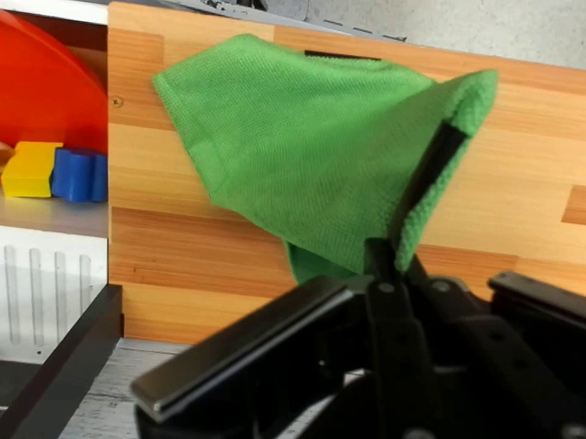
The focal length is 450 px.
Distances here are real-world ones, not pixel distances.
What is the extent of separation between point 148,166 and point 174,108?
0.060 meters

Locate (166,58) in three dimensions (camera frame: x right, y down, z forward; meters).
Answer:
(-0.083, -0.107, 0.303)

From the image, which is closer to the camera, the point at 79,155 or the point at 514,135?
the point at 514,135

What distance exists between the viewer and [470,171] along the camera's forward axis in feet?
1.032

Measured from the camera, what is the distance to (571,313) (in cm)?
10.4

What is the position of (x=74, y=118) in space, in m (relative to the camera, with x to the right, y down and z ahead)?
(-0.184, -0.085, 0.390)

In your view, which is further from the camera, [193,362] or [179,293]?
[179,293]

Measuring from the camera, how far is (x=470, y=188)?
0.319 metres

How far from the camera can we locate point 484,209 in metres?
0.323

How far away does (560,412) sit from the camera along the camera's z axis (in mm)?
69

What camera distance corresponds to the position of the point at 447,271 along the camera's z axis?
0.337 meters

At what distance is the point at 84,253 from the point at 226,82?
6.94 inches

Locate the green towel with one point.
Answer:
(293, 139)

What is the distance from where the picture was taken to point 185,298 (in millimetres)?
360

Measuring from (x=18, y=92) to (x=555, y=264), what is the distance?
0.445m

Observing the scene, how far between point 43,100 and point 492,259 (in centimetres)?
38.0

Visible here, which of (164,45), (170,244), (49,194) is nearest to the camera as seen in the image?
(164,45)

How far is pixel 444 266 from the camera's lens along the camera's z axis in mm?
337
